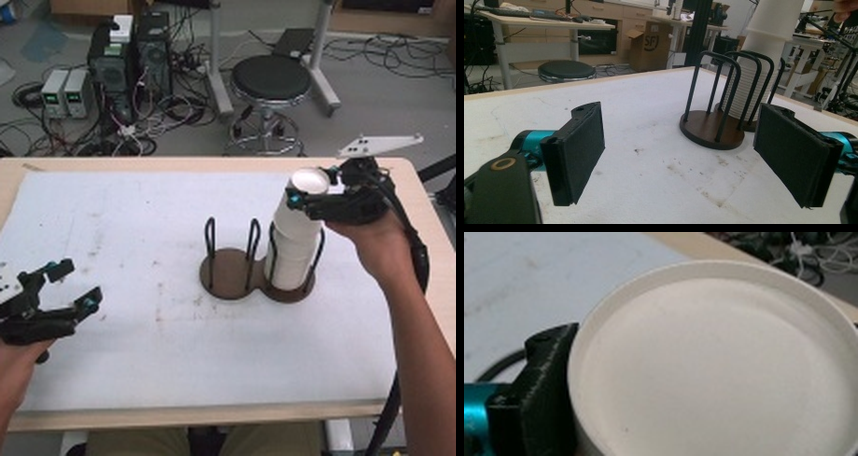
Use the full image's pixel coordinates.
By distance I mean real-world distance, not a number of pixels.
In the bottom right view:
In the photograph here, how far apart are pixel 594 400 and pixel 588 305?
0.385 meters

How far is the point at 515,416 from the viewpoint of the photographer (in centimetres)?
7.5

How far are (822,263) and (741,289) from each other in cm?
166.4

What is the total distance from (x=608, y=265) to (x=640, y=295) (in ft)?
1.357

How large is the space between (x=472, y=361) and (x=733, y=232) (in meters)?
1.531

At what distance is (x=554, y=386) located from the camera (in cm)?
8.9

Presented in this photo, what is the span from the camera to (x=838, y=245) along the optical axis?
1.691 m

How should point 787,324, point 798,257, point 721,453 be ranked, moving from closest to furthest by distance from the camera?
point 721,453, point 787,324, point 798,257

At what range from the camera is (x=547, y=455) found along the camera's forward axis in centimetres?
8.4

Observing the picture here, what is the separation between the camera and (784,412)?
0.274 feet

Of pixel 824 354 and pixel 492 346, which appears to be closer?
pixel 824 354

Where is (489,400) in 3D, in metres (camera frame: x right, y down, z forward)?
(-0.030, 0.010, 0.077)

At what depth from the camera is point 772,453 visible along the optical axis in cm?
7.8

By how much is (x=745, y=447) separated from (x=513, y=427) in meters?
0.041

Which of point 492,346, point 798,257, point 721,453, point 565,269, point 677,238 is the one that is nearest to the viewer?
point 721,453

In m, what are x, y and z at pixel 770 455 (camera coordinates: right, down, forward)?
(0.020, 0.020, 0.078)

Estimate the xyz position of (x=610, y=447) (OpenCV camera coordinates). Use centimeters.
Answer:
(-0.9, 1.9, 7.9)

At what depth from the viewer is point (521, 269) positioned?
50.8 centimetres

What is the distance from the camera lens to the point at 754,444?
79 millimetres

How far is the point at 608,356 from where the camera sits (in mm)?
95

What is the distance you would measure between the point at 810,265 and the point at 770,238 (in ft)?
0.632

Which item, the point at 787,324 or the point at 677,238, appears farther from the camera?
the point at 677,238

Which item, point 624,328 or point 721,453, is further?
point 624,328
